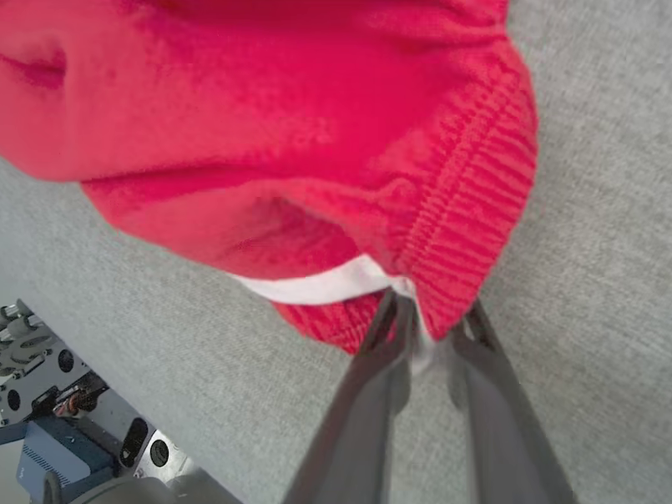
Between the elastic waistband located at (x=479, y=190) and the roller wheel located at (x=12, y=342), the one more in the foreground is the elastic waistband.
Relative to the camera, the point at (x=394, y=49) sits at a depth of 105 mm.
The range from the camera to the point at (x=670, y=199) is 82 mm.
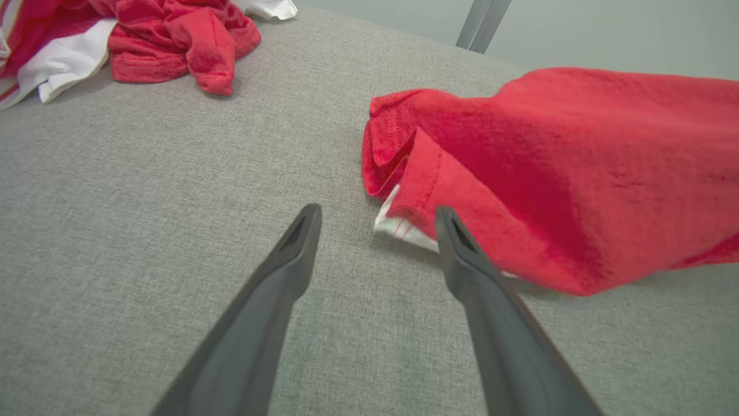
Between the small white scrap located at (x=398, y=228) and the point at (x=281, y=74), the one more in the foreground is the small white scrap located at (x=398, y=228).
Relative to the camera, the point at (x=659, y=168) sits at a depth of 137 mm.
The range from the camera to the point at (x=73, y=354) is 118 mm.
